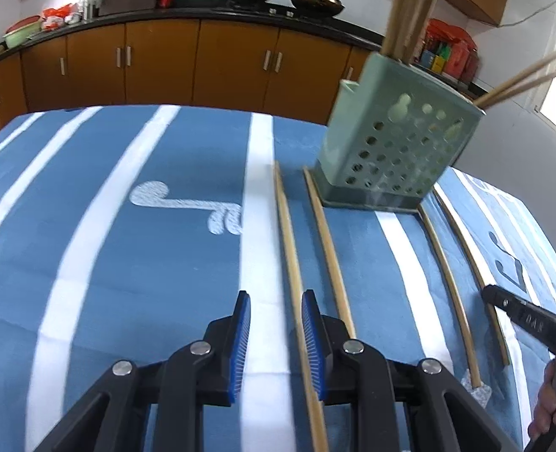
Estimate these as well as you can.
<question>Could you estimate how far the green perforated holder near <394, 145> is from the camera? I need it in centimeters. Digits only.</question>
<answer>19.6</answer>
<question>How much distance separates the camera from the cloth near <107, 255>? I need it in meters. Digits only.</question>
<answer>0.152</answer>
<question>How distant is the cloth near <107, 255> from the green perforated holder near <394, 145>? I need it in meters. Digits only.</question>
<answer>0.237</answer>
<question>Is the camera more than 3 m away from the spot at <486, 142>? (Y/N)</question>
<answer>N</answer>
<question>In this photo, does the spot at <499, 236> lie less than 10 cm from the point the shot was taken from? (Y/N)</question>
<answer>N</answer>
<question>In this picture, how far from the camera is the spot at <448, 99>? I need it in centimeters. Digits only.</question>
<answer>15.9</answer>
